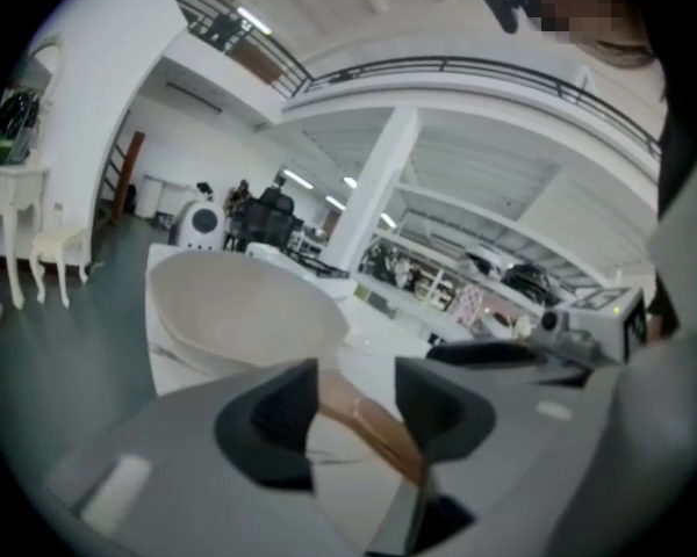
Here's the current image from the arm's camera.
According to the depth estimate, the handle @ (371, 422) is 0.11 m from the camera.
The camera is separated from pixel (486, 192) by 2.04 m.
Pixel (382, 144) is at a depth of 1.24 m.
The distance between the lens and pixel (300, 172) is 4.63 m.
